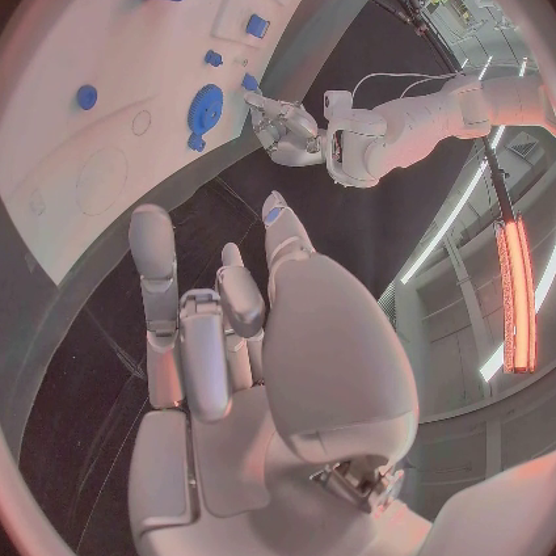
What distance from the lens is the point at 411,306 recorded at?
184.5 cm

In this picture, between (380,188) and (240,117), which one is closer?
(240,117)

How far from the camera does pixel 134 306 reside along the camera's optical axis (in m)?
0.56

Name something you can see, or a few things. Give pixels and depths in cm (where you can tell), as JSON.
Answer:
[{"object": "disc", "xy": [207, 104], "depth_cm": 17.4}, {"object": "board", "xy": [79, 147]}]

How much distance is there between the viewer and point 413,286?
83.07 inches

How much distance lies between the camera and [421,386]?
1402mm

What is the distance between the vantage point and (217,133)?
26.2 cm

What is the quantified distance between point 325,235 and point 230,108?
0.89 metres

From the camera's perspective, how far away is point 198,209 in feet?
2.50

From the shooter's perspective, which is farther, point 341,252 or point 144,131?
point 341,252

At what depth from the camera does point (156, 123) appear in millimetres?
139

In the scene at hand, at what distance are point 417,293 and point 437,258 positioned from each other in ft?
2.22

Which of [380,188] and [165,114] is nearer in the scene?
[165,114]

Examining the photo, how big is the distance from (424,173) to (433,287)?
6.651 ft

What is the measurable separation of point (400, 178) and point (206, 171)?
105.7 centimetres

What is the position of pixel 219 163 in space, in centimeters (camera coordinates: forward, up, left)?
(35.1, 20.5, 13.1)

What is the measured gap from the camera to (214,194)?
0.81 metres

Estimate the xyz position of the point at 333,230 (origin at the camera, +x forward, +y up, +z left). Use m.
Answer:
(1.029, 0.234, -0.339)
